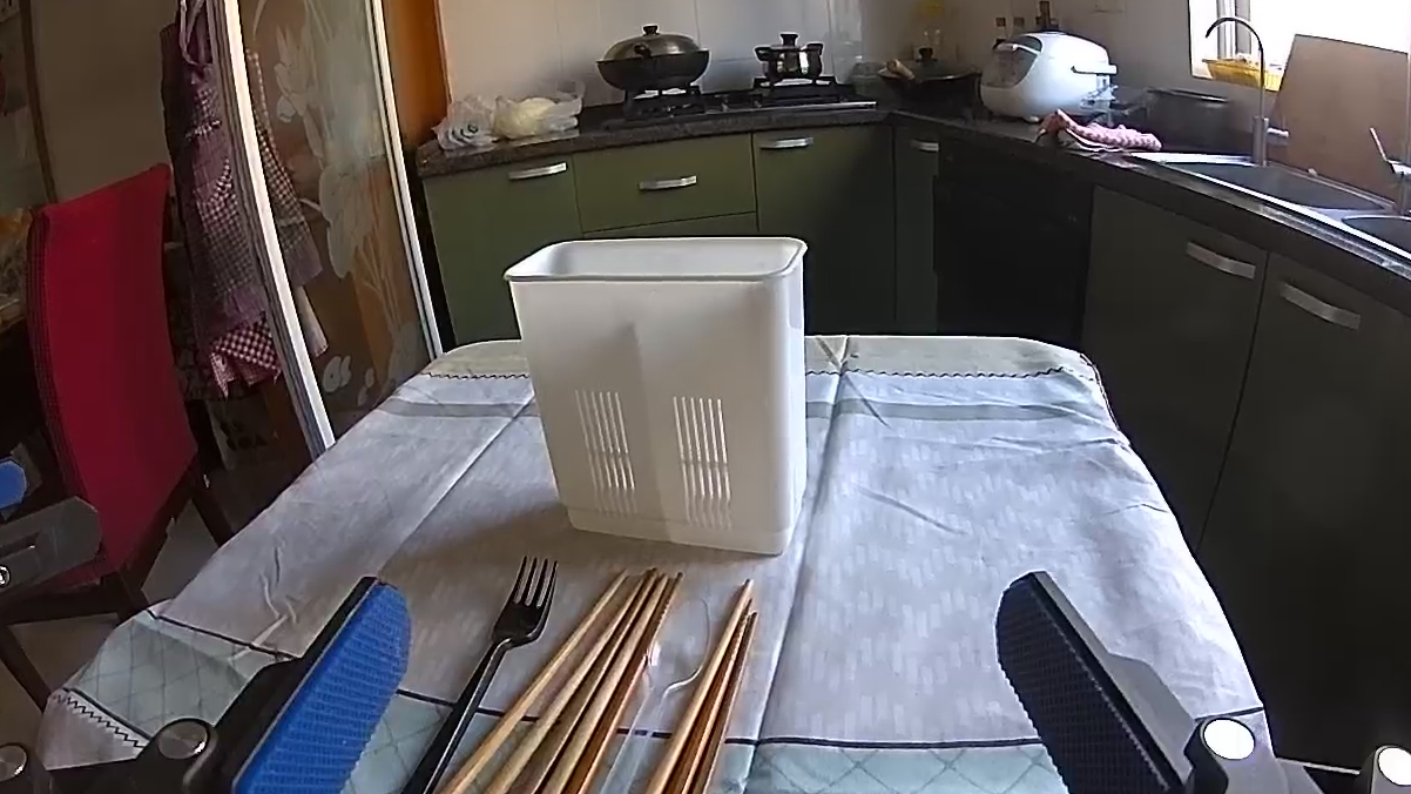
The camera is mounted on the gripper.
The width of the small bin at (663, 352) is 5 in.
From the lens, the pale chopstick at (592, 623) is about 14 in away.
